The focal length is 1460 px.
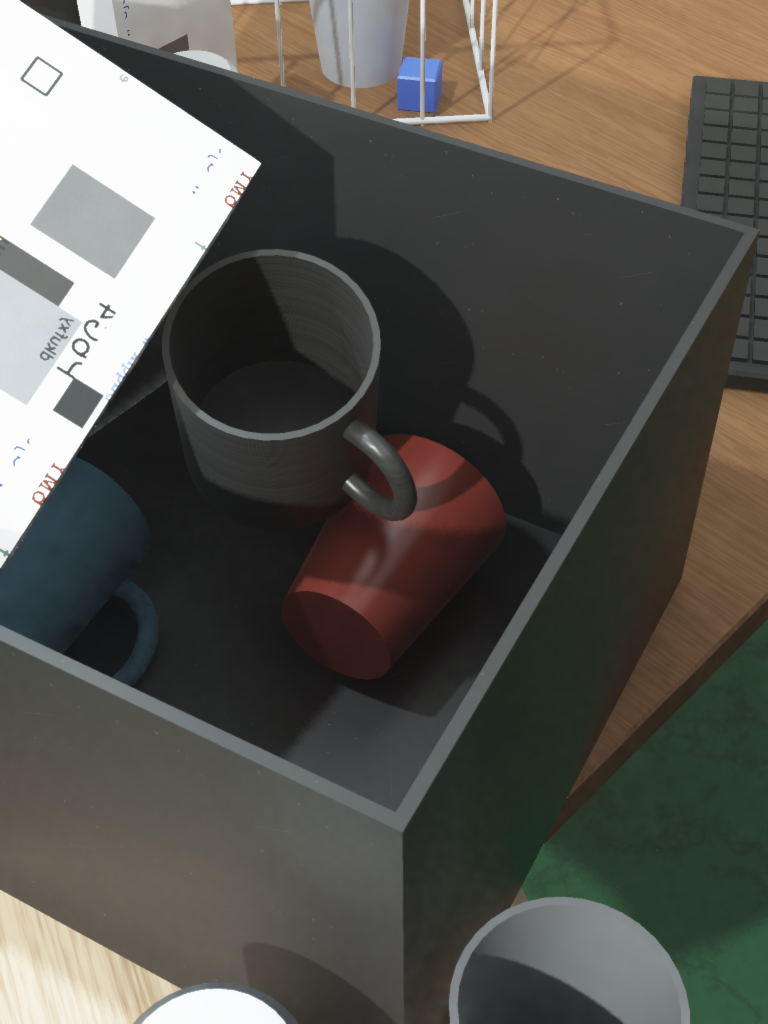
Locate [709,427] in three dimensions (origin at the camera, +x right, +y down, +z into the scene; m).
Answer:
(0.143, -0.037, 0.642)

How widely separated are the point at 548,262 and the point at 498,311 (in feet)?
0.141

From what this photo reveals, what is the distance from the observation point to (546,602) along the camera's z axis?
465 mm

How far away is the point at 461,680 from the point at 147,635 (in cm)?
15.2

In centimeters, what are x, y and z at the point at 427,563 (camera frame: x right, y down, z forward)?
(2.0, 2.3, 66.4)

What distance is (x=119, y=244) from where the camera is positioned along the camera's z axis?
0.566 metres

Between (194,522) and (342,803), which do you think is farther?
(194,522)

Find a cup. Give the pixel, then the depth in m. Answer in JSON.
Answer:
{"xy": [393, 563], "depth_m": 0.656}

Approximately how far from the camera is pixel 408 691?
0.694m

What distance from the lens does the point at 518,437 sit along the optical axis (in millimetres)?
721

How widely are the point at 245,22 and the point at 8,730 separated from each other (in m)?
0.748

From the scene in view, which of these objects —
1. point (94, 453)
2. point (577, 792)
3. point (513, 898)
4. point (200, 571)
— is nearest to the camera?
point (513, 898)

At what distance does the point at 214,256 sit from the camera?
0.740m

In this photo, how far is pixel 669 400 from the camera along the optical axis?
53.2 centimetres

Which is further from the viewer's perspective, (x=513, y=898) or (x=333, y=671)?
(x=333, y=671)

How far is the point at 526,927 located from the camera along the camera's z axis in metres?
0.530

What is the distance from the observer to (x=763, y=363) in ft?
2.706

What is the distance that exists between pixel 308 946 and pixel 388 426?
0.331 meters

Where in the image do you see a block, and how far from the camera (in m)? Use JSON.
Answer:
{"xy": [412, 84], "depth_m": 1.002}
